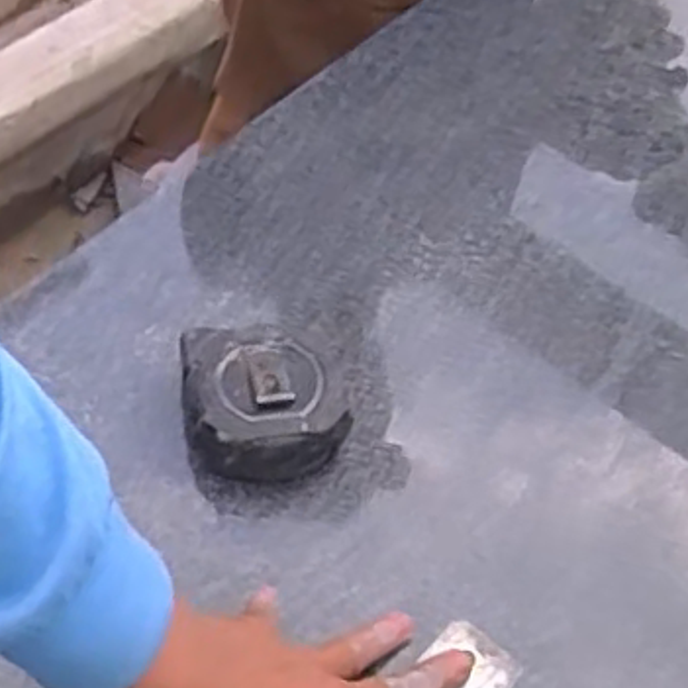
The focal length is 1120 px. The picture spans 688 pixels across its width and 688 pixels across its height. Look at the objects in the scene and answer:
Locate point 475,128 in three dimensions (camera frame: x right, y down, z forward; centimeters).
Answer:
(8.4, -13.9, 74.1)

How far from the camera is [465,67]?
2.565 ft

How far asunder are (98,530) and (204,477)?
24.4cm

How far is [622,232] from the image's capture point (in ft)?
2.280

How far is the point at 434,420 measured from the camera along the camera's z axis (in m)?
0.600

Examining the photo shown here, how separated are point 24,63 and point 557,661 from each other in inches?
54.25

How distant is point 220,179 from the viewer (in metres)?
0.686

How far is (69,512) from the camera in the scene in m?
0.310

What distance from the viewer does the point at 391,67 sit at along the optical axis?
0.773 metres

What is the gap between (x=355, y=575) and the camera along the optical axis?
533 millimetres

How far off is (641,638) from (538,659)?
53mm

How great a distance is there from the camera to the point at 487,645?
51.9cm

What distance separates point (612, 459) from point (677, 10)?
40.7 centimetres

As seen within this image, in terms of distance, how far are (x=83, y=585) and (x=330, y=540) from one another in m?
0.243

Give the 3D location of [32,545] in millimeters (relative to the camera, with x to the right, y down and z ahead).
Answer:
(-88, 57, 308)

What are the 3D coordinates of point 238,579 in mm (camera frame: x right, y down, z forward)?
(-51, 113, 525)

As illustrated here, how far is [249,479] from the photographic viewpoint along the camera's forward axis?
1.826 ft
